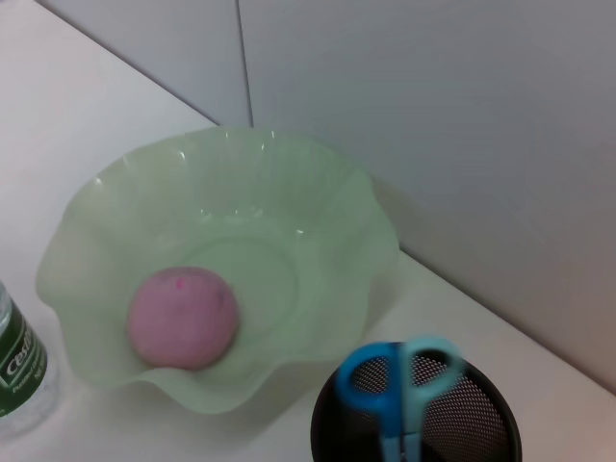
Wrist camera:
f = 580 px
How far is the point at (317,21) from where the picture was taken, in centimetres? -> Approximately 35.2 centimetres.
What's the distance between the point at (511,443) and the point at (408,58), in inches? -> Approximately 7.8 inches.
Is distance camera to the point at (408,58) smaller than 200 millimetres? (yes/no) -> No.
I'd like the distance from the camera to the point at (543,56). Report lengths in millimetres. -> Approximately 262 millimetres.
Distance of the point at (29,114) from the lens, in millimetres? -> Approximately 533 millimetres.
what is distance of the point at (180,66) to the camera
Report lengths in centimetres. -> Approximately 51.0 centimetres.
